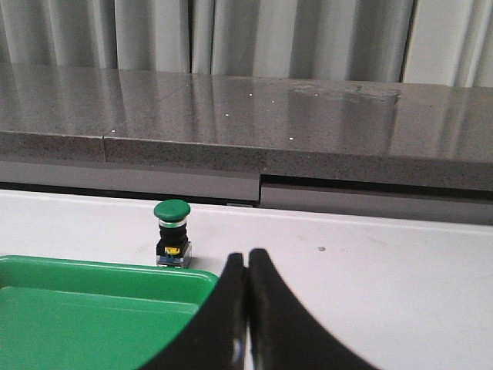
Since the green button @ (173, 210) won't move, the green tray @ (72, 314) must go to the right in the image to meet it.
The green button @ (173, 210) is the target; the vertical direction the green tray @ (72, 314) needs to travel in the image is up.
